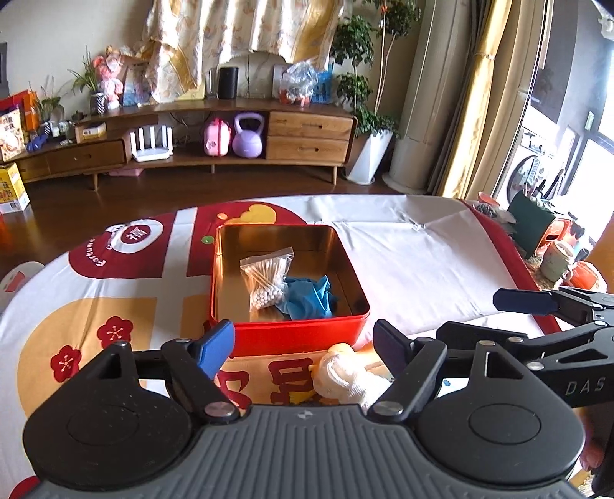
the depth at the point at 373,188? Its depth is about 6.2 feet.
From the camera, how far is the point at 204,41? It's roughly 4.1 feet from the lens.
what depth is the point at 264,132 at Around 5.0 feet.
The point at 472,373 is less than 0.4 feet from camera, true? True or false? true
